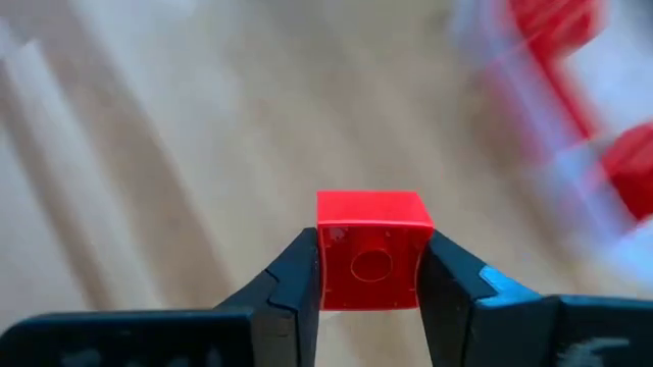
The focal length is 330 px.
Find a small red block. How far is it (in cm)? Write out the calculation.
Pixel: (369, 250)
Opposite edges: (375, 191), (375, 310)
Size in pixels = 310 − 191 = 119 px
Actual size ≈ 3.6 cm
Depth = focal length × actual size ÷ size in pixels = 330 × 3.6 ÷ 119 = 10.0 cm
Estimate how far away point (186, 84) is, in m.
0.209
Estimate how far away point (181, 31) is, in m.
0.210
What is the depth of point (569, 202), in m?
0.202
